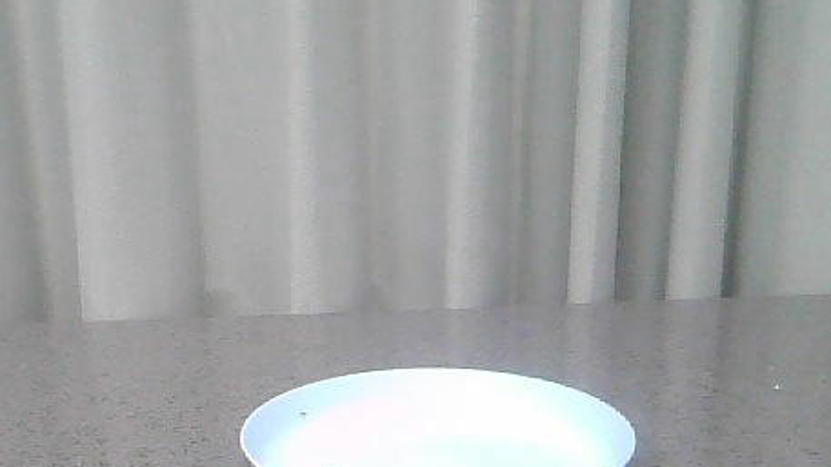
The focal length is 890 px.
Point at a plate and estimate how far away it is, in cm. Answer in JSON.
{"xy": [439, 446], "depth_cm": 45.6}
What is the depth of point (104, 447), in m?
0.472
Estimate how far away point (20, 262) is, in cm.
74.9
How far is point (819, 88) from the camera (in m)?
0.724
